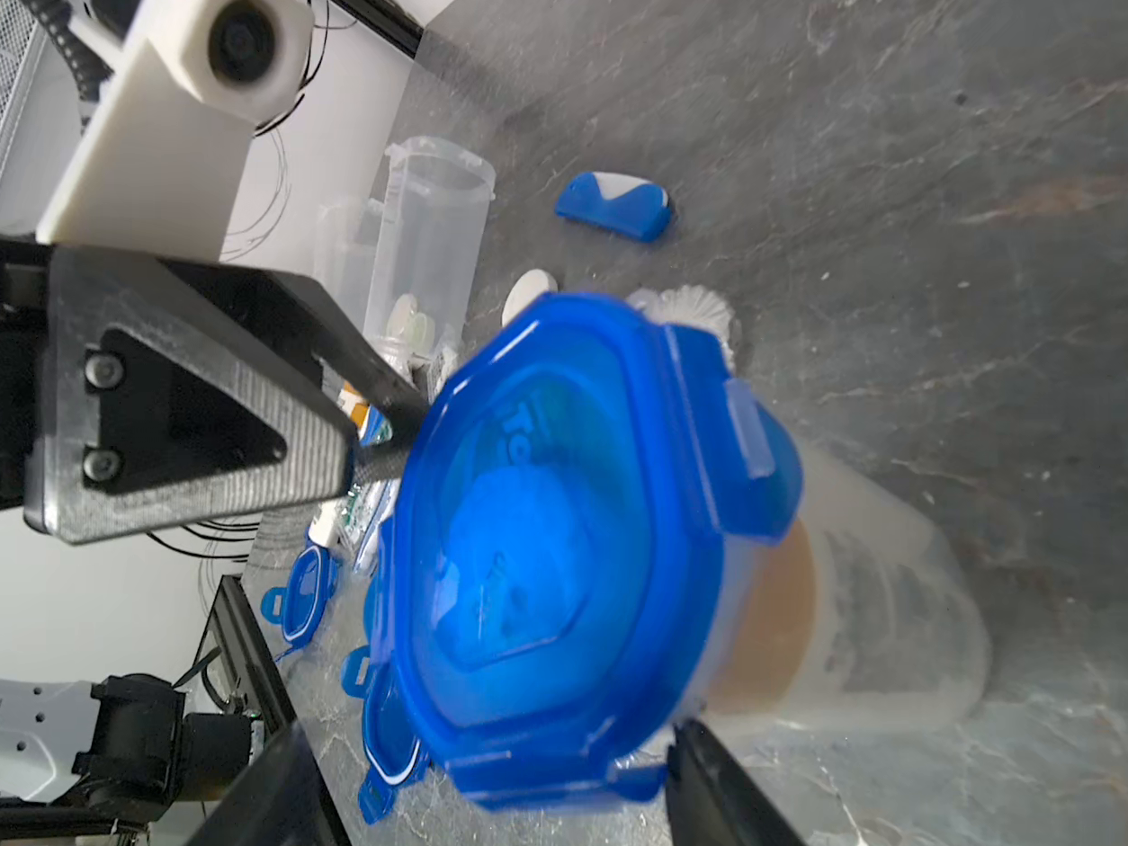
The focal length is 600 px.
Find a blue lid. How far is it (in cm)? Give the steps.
Pixel: (575, 490)
Edge pixels: (454, 781), (679, 327)
Span in the image = sqrt((679 - 454)**2 + (781 - 327)**2) = 507 px
True span ~ 8.3 cm
Distance from the camera = focal length * true span / span in the image = 600 * 8.3 / 507 = 9.8 cm
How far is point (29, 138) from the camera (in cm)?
64.6
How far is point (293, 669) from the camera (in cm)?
53.9
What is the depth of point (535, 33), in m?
0.508
